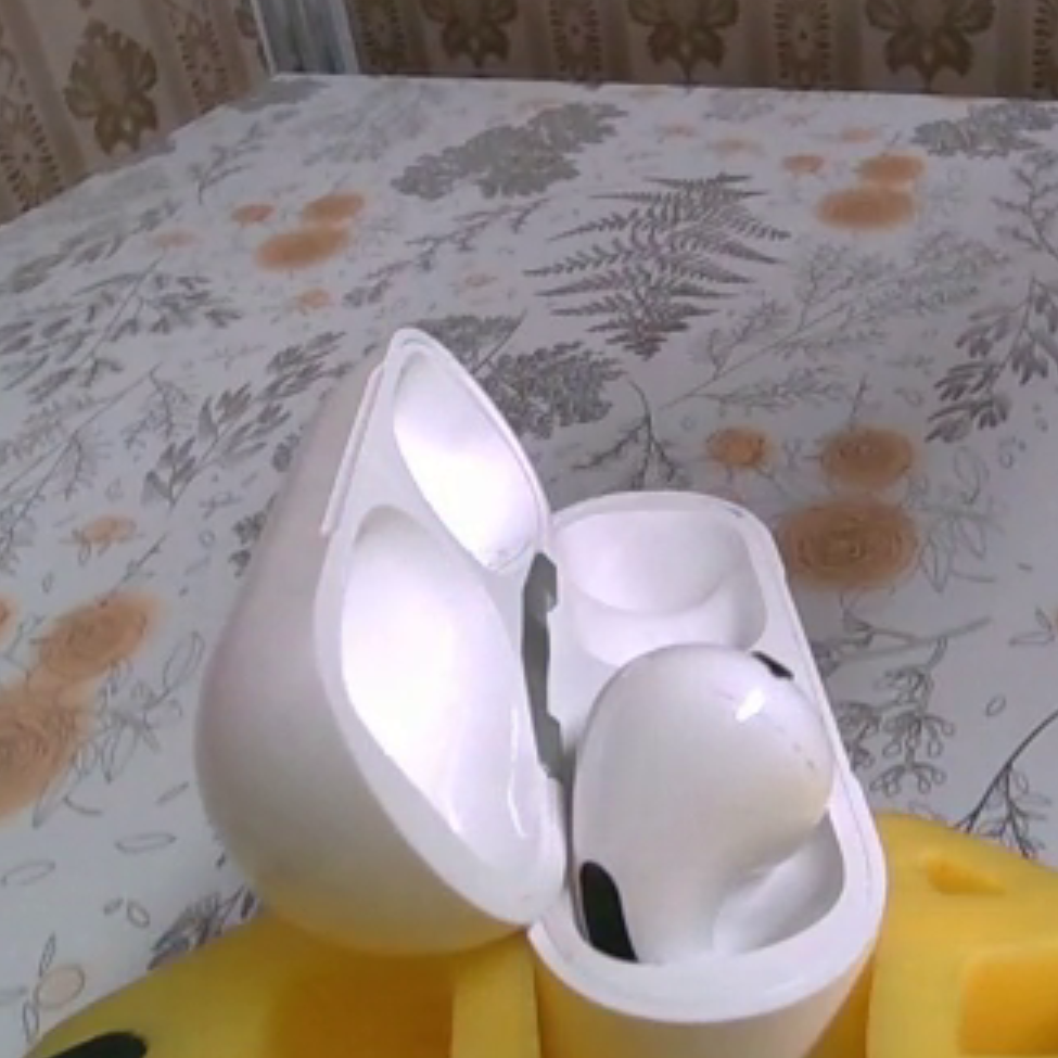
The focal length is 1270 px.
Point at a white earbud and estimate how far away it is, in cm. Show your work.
Position in the image: (708, 756)
Edges: (571, 804), (825, 804)
Span in the image = 825 − 571 = 254 px
Actual span ≈ 1.4 cm
Distance = focal length × actual span ÷ span in the image = 1270 × 1.4 ÷ 254 = 7.0 cm
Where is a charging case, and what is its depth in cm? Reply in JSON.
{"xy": [382, 799], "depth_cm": 5.8}
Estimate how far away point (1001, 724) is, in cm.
28.4
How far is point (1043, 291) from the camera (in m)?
0.448
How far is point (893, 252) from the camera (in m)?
0.485
